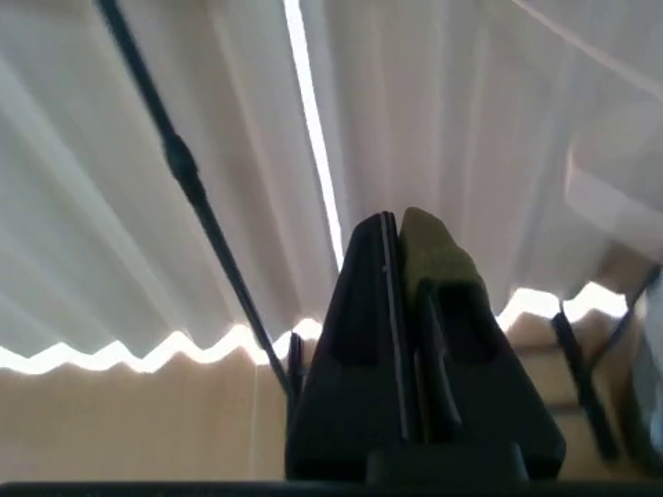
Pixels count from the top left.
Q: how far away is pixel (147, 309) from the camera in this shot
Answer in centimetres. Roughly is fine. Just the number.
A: 121
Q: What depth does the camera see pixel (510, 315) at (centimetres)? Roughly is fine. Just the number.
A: 123
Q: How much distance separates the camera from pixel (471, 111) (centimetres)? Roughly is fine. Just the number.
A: 75
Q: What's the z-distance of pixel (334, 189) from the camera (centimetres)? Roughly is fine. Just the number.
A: 84
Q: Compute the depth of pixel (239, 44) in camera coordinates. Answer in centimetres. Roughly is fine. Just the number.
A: 64
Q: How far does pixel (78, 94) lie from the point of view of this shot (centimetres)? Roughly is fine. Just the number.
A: 67
